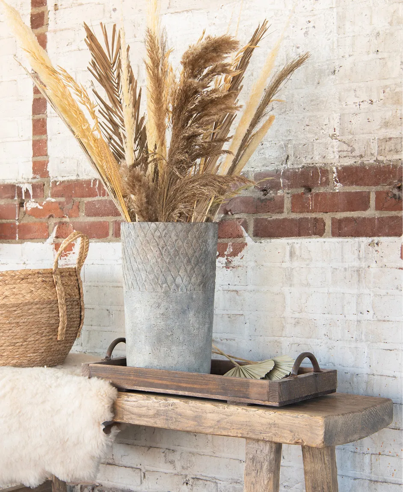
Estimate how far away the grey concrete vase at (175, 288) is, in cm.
262.0
